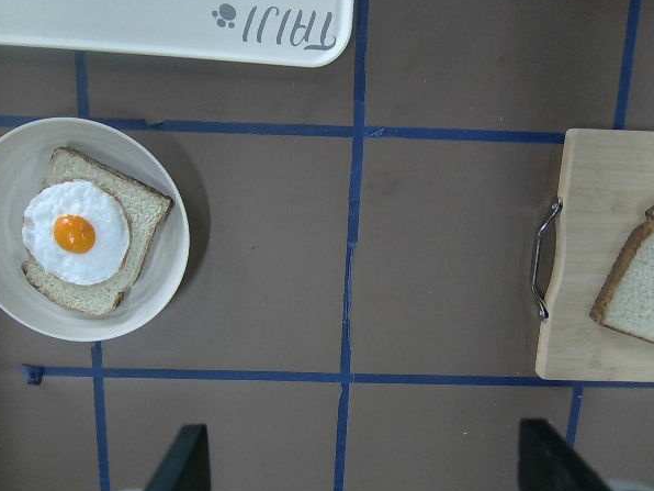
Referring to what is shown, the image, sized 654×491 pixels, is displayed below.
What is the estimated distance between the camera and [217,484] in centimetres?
52.7

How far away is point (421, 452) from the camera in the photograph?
1.722ft

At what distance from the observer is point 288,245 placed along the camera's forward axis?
1.570 ft

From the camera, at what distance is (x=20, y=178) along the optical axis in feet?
1.487

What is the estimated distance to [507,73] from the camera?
0.452 m

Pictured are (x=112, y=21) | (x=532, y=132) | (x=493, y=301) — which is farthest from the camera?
(x=493, y=301)

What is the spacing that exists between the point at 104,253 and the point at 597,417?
508mm

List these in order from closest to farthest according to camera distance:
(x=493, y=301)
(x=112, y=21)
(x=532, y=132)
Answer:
(x=112, y=21), (x=532, y=132), (x=493, y=301)

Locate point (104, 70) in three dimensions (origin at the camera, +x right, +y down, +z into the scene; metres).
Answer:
(-0.193, -0.152, 0.443)

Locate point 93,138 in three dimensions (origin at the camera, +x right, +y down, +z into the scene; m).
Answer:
(-0.200, -0.091, 0.436)

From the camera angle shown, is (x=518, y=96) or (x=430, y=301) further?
(x=430, y=301)

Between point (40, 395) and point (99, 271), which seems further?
point (40, 395)

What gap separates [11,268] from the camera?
1.527 feet

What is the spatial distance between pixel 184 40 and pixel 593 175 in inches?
14.87

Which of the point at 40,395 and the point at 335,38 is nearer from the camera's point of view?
the point at 335,38

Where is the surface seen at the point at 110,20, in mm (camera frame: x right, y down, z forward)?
(-184, -191, 433)

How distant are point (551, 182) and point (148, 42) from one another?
1.248ft

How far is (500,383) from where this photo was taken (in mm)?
512

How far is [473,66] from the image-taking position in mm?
451

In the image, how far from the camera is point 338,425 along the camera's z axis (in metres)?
0.517

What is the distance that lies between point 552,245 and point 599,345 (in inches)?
4.28

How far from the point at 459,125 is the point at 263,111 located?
0.175 meters

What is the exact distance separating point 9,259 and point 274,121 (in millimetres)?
275
